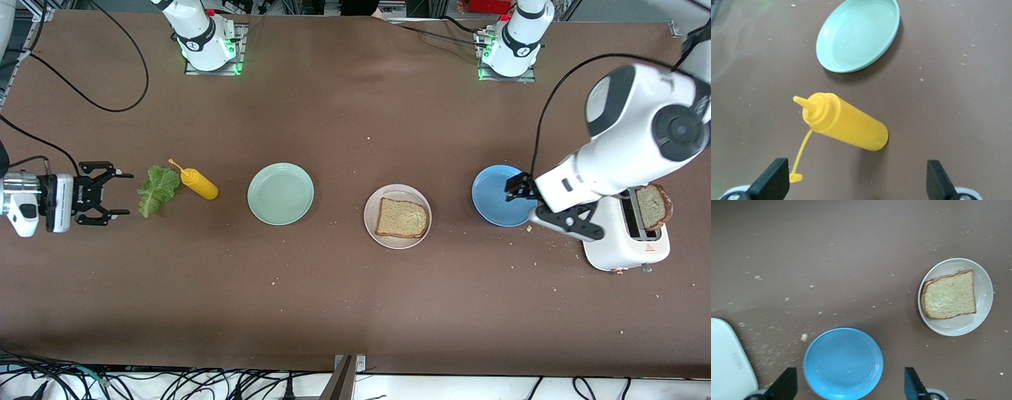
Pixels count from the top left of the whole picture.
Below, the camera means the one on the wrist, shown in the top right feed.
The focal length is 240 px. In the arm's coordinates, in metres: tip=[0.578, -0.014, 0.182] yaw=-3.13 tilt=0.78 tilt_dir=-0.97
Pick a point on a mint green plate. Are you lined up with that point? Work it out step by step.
Mint green plate: at (858, 31)
Where the gripper would land if lowered vertically: (934, 184)
Error right in the picture: about -0.123 m
Error up in the picture: about 0.308 m
Picture right, in the arm's axes = (cos(yaw), sin(yaw)) = (cos(-3.13), sin(-3.13)) = (-1.000, -0.012)
Picture up, in the arm's axes = (-sin(yaw), cos(yaw)) = (0.012, -1.000)
Move = error right * picture right + error up * picture up = -0.123 * (-1.000, -0.012) + 0.308 * (0.012, -1.000) = (0.127, -0.307) m
Target = tip + move = (0.578, -0.014) + (0.127, -0.307) = (0.705, -0.321) m
Length of the move = sqrt(0.127^2 + (-0.307)^2) = 0.332 m
Lined up (within 0.02 m)? 0.332 >= 0.02, so no
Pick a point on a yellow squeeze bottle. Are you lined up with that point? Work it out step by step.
Yellow squeeze bottle: at (847, 122)
Where the gripper would land if lowered vertically: (934, 184)
Error right in the picture: about -0.063 m
Error up in the picture: about 0.063 m
Picture right, in the arm's axes = (cos(yaw), sin(yaw)) = (cos(-3.13), sin(-3.13)) = (-1.000, -0.012)
Picture up, in the arm's axes = (-sin(yaw), cos(yaw)) = (0.012, -1.000)
Move = error right * picture right + error up * picture up = -0.063 * (-1.000, -0.012) + 0.063 * (0.012, -1.000) = (0.064, -0.062) m
Target = tip + move = (0.578, -0.014) + (0.064, -0.062) = (0.642, -0.076) m
Length of the move = sqrt(0.064^2 + (-0.062)^2) = 0.089 m
Lined up (within 0.02 m)? 0.089 >= 0.02, so no
